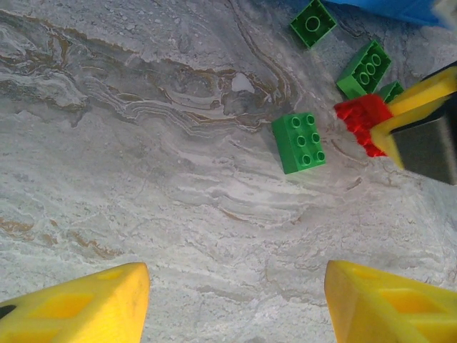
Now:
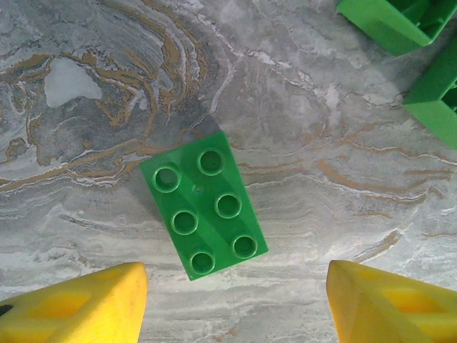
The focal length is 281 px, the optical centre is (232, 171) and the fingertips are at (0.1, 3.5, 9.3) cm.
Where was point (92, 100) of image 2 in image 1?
[250, 92]
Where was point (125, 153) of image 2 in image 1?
[260, 118]
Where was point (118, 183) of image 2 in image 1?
[256, 131]
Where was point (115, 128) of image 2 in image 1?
[257, 106]
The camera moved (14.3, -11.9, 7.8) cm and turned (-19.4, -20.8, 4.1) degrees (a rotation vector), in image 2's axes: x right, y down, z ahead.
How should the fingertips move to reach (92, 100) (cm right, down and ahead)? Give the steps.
Same point in image 1: (250, 92)
Lens distortion: small
Corrected for the turn = (250, 92) rotated by (19.4, 20.8, -4.1) degrees = (364, -49)
Disparity in x = 364 - 92 = 272 px
Pixels from centre = 364 - 232 = 132 px
Depth = (focal length · move right - pixels from centre · move ahead) / disparity = (281 · 14.3 - 132 · 7.8) / 272 = (4018.3 - 1029.6) / 272 = 2988.7 / 272 = 11.0 cm
Right of the camera = (x - centre x) · depth / focal length = (92 - 232) · 11.0 / 281 = -5.5 cm
Down from the camera = (y - centre y) · depth / focal length = (100 - 171) · 11.0 / 281 = -2.8 cm
Offset = (right, down, depth) - fingertips = (-5.5, -2.8, 11.0) - (0.1, 3.5, 9.3) = (-5.6, -6.3, 1.7) cm
Between the fingers? no
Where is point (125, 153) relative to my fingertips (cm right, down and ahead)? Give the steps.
Same point in image 1: (260, 118)
Lens distortion: small
Corrected for the turn = (260, 118) rotated by (19.4, 20.8, -4.1) degrees = (377, -14)
Disparity in x = 377 - 125 = 252 px
Pixels from centre = 377 - 232 = 145 px
Depth = (focal length · move right - pixels from centre · move ahead) / disparity = (281 · 14.3 - 145 · 7.8) / 252 = (4018.3 - 1131) / 252 = 2887.3 / 252 = 11.5 cm
Right of the camera = (x - centre x) · depth / focal length = (125 - 232) · 11.5 / 281 = -4.4 cm
Down from the camera = (y - centre y) · depth / focal length = (153 - 171) · 11.5 / 281 = -0.7 cm
Offset = (right, down, depth) - fingertips = (-4.4, -0.7, 11.5) - (0.1, 3.5, 9.3) = (-4.5, -4.2, 2.2) cm
Between the fingers? no
